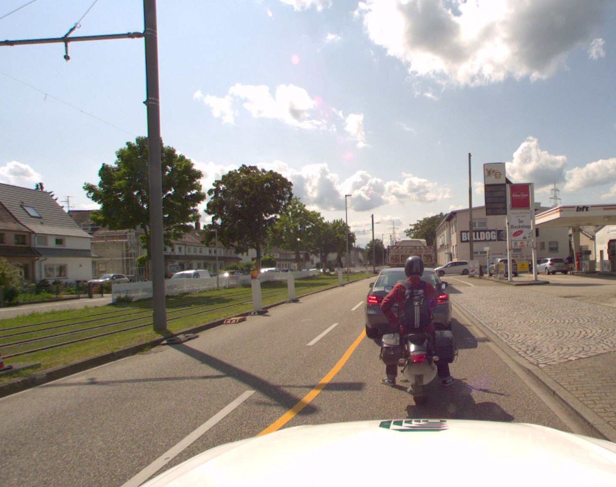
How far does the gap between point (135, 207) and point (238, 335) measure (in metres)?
17.7

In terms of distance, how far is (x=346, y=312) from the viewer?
13390 mm

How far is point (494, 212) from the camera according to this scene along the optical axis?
77.5 feet

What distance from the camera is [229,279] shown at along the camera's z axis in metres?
36.5

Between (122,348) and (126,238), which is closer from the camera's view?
(122,348)

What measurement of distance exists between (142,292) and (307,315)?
602 inches

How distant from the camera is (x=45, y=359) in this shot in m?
8.70

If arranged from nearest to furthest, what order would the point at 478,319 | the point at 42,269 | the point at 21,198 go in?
the point at 478,319, the point at 42,269, the point at 21,198

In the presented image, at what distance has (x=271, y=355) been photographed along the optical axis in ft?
24.5

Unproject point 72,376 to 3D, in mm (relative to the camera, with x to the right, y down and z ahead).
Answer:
(-3593, 2110, 7567)

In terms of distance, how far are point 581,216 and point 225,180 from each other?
32097 mm

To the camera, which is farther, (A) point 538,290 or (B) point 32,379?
(A) point 538,290

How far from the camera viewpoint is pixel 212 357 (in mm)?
7914

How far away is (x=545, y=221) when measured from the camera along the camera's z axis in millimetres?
28161

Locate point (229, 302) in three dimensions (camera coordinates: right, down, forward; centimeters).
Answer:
(-357, 291, 2178)

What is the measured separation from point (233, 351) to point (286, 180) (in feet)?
128

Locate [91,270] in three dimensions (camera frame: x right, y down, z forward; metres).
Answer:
(-23.93, 3.23, 55.27)

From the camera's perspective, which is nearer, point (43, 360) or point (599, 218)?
point (43, 360)

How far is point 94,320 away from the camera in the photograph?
1638 centimetres

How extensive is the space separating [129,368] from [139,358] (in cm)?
101

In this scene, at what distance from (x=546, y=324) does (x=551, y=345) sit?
7.22ft

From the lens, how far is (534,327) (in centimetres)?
812

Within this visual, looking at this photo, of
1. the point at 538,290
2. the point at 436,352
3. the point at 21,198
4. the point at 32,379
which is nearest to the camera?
the point at 436,352
